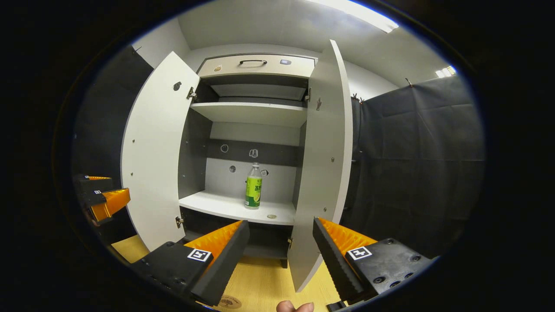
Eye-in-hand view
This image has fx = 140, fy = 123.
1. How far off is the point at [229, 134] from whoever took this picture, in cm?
I'd say 71.3 centimeters.
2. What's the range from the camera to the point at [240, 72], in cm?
The camera is 43.8 centimeters from the point at [240, 72].
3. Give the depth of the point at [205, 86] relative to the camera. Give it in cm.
The point at [205, 86] sits about 49.7 centimeters away.
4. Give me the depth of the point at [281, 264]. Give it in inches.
Maybe 19.0 inches.
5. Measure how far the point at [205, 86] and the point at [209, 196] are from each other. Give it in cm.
Straight line: 60.7 centimeters.
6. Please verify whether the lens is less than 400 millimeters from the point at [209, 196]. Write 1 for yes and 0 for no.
0
